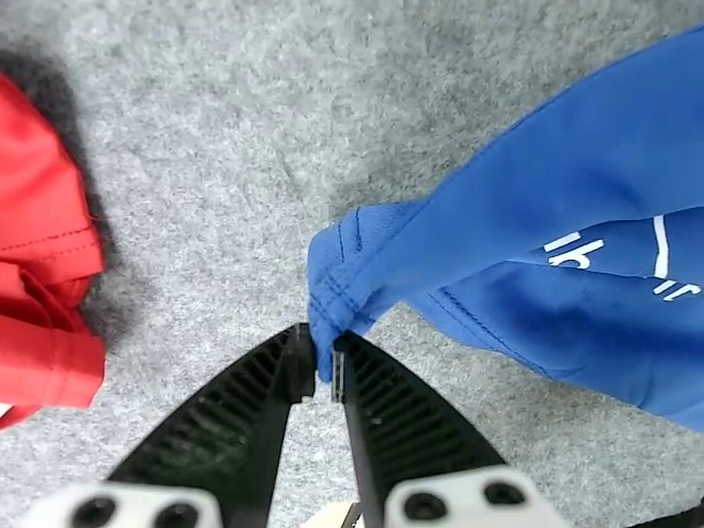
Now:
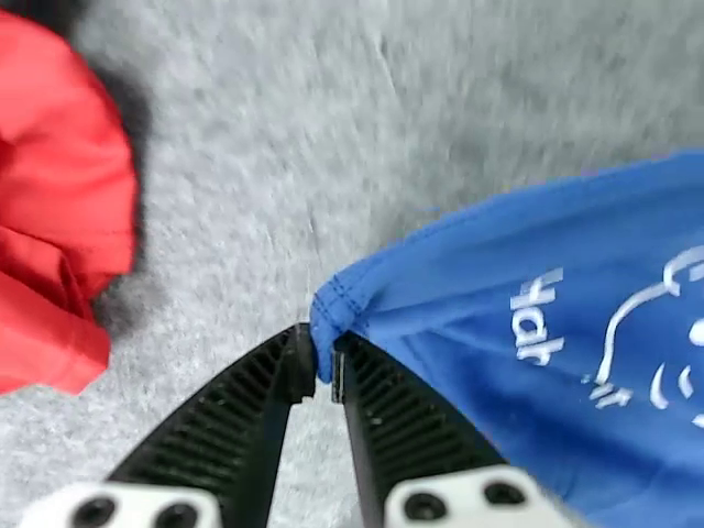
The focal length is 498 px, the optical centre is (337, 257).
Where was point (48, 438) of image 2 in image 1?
[87, 447]
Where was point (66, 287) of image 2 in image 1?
[41, 302]
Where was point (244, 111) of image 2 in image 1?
[171, 57]
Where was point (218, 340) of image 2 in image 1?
[222, 319]
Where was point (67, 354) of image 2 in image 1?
[56, 374]
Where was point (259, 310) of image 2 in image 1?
[255, 279]
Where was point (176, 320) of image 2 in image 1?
[172, 308]
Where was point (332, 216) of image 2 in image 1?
[307, 156]
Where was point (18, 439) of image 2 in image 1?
[59, 454]
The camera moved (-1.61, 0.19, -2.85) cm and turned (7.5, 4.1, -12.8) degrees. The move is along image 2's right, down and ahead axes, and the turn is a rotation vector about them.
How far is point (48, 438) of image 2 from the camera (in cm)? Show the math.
Match in image 1: (87, 447)
Lens distortion: small
With the camera's turn undone = (87, 447) rotated by (-7.5, -4.1, 12.8) degrees = (-23, 464)
Parallax in x = -23 - 48 = -71 px
Pixels from centre = -23 - 337 = -360 px
Depth = (focal length * move right - pixels from centre * move ahead) / parallax = (498 * (-1.61) - (-360) * (-2.85)) / (-71) = (-801.78 - 1026) / (-71) = -1827.78 / (-71) = 25.7 cm
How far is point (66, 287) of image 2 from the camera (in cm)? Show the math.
Match in image 1: (41, 302)
Lens distortion: small
With the camera's turn undone = (41, 302) rotated by (-7.5, -4.1, 12.8) degrees = (-24, 296)
Parallax in x = -24 - 66 = -90 px
Pixels from centre = -24 - 337 = -361 px
Depth = (focal length * move right - pixels from centre * move ahead) / parallax = (498 * (-1.61) - (-361) * (-2.85)) / (-90) = (-801.78 - 1028.85) / (-90) = -1830.63 / (-90) = 20.3 cm
